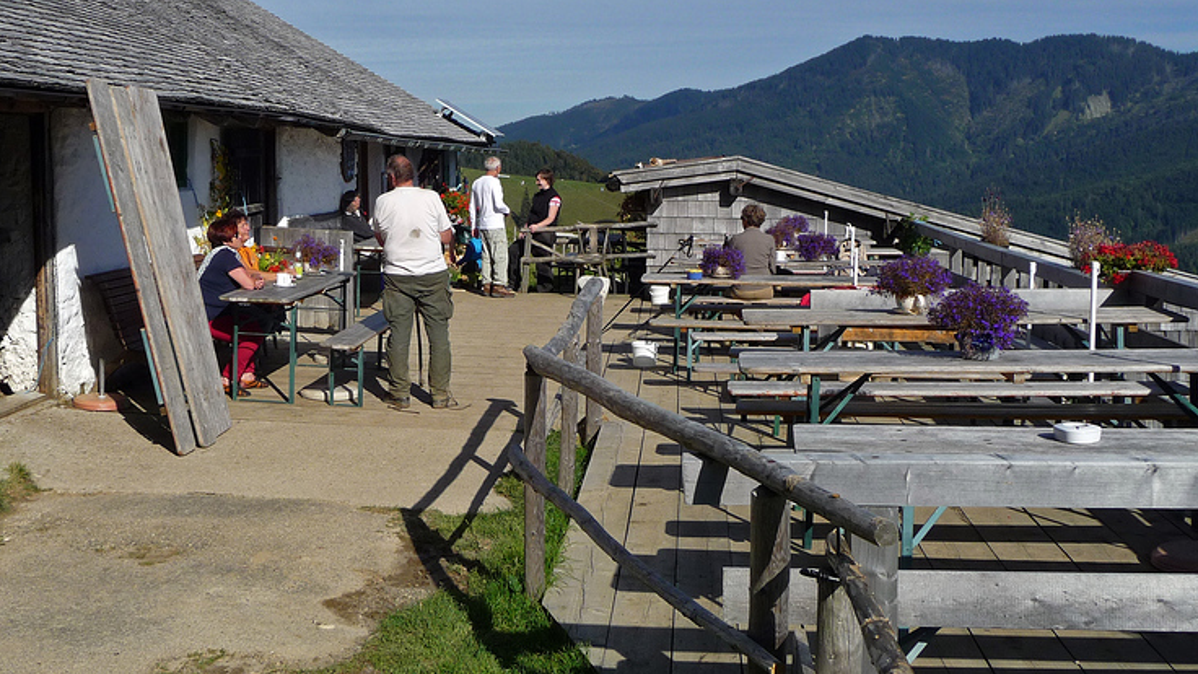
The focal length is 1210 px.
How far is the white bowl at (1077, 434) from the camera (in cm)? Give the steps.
Edge pixels: (1053, 431), (1101, 434)
Actual size ≈ 15.5 cm
Size in pixels = sqrt((1101 - 1053)^2 + (434 - 431)^2) = 48 px
Depth = focal length * actual size / size in pixels = 1210 * 15.5 / 48 = 390.7 cm
